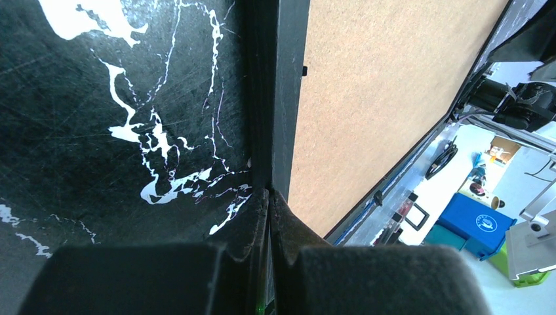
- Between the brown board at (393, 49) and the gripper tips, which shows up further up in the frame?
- The brown board at (393, 49)
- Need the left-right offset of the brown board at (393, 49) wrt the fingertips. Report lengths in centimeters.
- Right 8.1 centimeters
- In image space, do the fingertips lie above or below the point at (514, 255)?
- Above
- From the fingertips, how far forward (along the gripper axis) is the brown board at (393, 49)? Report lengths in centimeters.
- 9.1 centimeters
